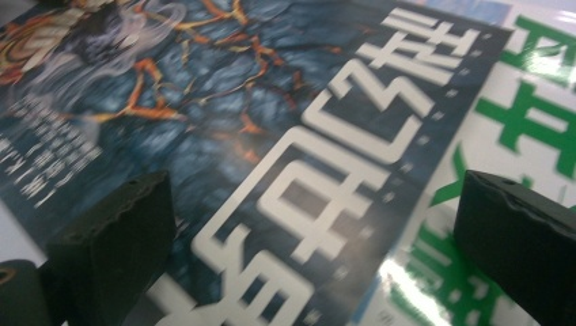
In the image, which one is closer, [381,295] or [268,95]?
[381,295]

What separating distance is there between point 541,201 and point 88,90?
17.3cm

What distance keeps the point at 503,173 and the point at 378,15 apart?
0.09 m

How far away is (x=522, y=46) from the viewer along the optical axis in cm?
13.7

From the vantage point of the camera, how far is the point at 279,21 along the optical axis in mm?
150

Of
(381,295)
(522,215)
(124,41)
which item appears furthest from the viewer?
(124,41)

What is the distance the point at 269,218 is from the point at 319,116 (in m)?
0.05

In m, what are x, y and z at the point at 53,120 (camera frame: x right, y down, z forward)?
(-0.106, -0.019, 0.133)

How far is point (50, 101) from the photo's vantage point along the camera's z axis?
139mm

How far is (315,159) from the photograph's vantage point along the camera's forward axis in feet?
0.35

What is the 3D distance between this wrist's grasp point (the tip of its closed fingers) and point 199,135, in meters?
0.05

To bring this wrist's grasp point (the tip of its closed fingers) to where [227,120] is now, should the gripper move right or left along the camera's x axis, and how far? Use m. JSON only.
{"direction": "left", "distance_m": 0.033}

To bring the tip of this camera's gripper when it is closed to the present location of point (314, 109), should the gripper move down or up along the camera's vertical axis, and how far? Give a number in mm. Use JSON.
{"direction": "up", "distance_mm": 28}

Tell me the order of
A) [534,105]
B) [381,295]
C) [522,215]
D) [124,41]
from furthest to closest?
[124,41] > [534,105] > [381,295] > [522,215]

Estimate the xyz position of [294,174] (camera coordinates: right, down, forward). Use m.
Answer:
(0.002, 0.004, 0.104)

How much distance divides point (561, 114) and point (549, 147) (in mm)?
18

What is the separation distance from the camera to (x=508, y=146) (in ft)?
0.37

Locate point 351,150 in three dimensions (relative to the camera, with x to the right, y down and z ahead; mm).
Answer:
(23, -4, 107)

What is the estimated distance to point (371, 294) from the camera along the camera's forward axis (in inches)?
3.53

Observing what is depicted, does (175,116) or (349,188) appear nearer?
(349,188)

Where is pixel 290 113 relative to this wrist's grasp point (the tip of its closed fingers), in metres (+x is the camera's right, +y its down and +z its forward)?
(-0.008, -0.026, 0.006)

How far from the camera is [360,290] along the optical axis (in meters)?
0.07

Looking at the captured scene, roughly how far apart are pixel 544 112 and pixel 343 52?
0.277 feet

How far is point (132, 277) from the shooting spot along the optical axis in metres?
0.07

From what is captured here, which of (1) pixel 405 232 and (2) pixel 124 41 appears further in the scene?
(2) pixel 124 41

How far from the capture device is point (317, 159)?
0.11 m

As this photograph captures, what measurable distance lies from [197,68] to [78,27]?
3.54 inches
